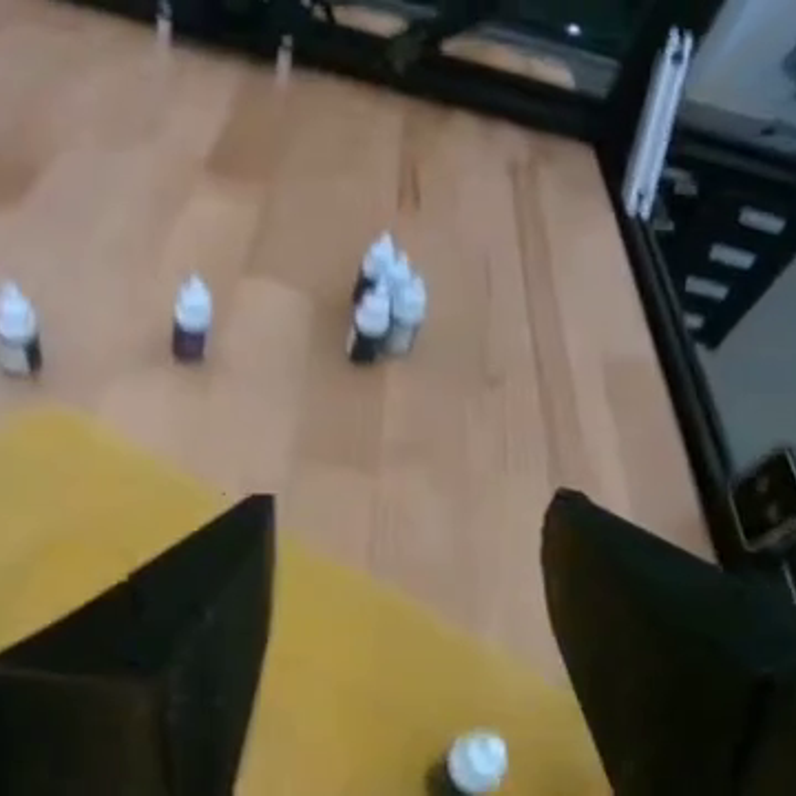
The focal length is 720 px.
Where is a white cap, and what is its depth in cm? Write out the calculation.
Position in the image: (476, 763)
Edges: (447, 761), (507, 761)
Size in pixels = 507 - 447 = 60 px
True size ~ 2.0 cm
Distance = focal length * true size / size in pixels = 720 * 2.0 / 60 = 24.0 cm
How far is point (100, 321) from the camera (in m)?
0.385
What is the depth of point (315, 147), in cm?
55.6
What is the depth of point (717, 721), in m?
0.061
